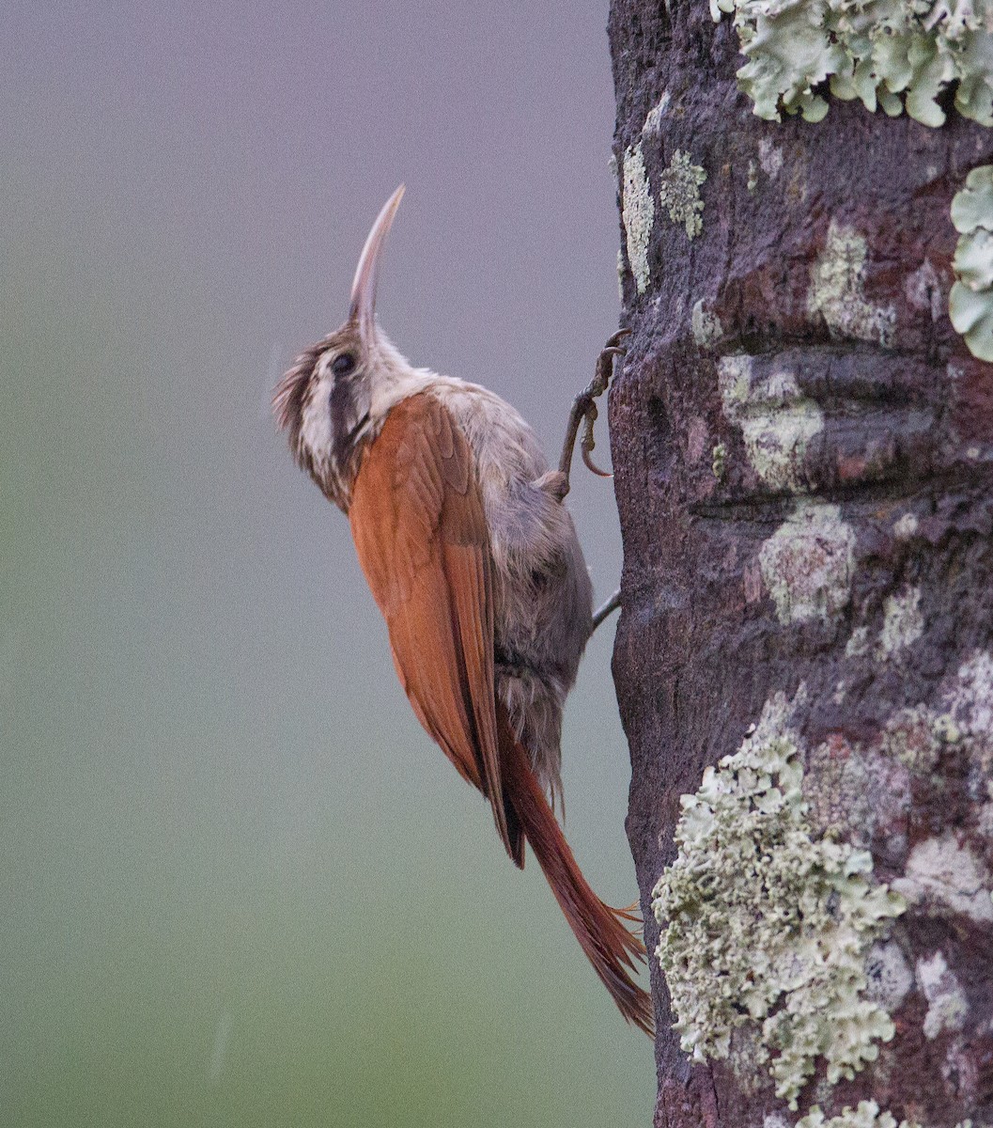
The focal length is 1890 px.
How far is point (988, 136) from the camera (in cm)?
25.1
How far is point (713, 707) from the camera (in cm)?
27.9
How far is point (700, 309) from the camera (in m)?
0.28
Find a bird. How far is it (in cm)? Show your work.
Pixel: (469, 577)
Edges: (367, 239), (644, 1031)
Span in pixels = √((644 − 367)² + (1031 − 239)²) = 839 px
True span ≈ 17.3 cm
Depth = focal length × true span ÷ span in pixels = 1890 × 17.3 ÷ 839 = 39.0 cm
